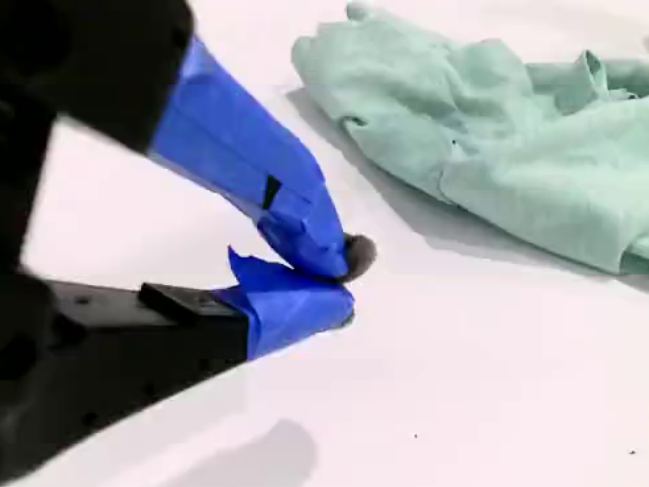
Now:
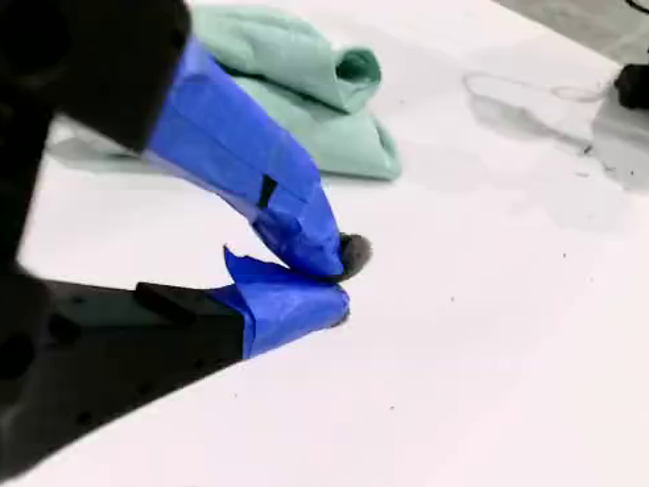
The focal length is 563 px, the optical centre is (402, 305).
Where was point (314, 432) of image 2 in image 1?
out of view
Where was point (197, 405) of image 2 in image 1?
[357, 454]
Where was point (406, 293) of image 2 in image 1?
[605, 313]
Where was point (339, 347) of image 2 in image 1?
[524, 382]
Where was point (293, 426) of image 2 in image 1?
[474, 486]
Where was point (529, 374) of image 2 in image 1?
out of view
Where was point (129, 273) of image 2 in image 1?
hidden
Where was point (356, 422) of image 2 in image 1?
[559, 483]
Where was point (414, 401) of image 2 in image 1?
[639, 456]
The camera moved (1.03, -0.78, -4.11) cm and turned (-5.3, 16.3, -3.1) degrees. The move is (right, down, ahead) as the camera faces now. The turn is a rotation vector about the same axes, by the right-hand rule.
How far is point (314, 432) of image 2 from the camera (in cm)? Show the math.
Same point in image 1: out of view, so can't triangulate
Estimated depth ≈ 18.8 cm
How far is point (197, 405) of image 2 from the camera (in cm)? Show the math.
Same point in image 1: (357, 454)
Lens distortion: too large to triangulate
Estimated depth ≈ 18.4 cm
